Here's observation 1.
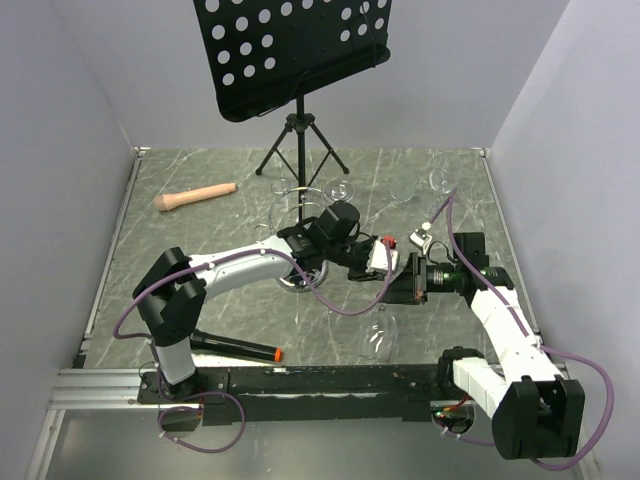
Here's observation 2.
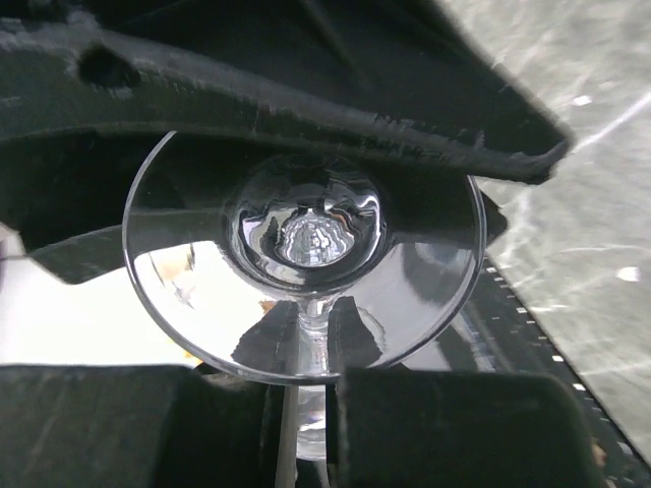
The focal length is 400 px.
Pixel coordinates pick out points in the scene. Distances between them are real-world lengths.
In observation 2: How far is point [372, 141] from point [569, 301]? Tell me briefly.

Straight-line distance, point [372, 141] to point [569, 301]: 24.5 centimeters.

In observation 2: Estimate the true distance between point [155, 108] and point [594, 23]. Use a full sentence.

The 3D distance between point [155, 108] and point [594, 23] comes to 26.5 centimeters.

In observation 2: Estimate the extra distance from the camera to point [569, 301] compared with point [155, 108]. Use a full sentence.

The distance from the camera to point [569, 301] minus the distance to point [155, 108] comes out to 18.8 centimeters.

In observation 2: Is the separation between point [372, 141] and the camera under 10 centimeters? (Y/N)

Y

